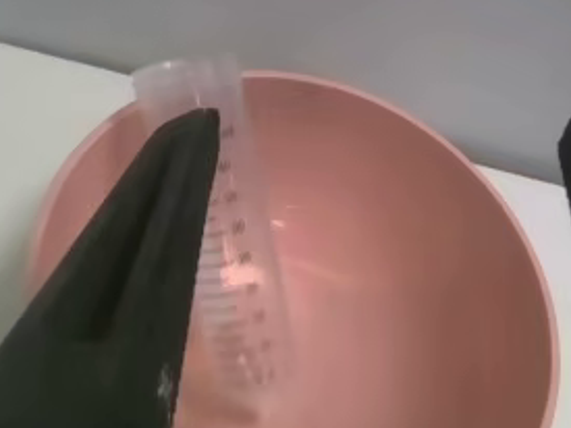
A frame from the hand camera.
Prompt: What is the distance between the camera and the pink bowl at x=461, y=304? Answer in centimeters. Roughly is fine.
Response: 23 centimeters, roughly.

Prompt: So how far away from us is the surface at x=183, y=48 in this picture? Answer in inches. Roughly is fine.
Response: That's 11 inches.

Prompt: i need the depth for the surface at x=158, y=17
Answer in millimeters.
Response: Roughly 277 millimeters.

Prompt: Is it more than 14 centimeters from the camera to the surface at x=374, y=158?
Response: Yes

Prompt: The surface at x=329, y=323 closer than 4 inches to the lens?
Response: No

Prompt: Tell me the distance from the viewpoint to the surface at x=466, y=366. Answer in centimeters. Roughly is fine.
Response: 22 centimeters or so.

